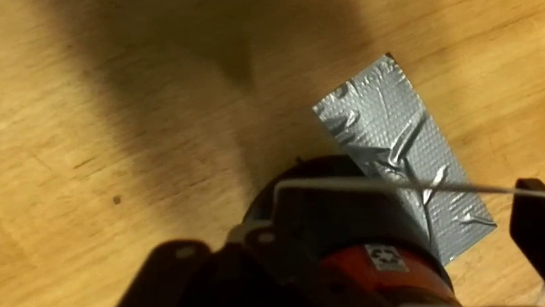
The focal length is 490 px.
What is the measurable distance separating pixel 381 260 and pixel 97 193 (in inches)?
5.76

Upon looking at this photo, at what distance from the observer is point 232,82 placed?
242mm

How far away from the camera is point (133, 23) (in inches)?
9.06

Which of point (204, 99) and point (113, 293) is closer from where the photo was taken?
point (204, 99)

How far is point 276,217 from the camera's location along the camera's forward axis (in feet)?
0.44

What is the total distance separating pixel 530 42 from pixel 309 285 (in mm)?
216

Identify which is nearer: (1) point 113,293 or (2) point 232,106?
(2) point 232,106

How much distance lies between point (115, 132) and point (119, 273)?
0.08 m

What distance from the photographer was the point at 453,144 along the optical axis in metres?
0.26

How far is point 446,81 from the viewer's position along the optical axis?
9.82 inches

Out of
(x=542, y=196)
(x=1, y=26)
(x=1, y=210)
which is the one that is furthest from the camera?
(x=1, y=210)

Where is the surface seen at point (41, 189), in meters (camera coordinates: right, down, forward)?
(-0.112, 0.017, 0.253)

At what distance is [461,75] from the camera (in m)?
0.25

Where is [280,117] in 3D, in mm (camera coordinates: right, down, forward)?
(4, -18, 249)

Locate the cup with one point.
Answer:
(357, 266)

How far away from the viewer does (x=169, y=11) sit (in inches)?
9.02

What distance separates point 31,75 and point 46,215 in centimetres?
7.1

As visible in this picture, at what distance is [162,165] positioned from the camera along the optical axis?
25.3cm
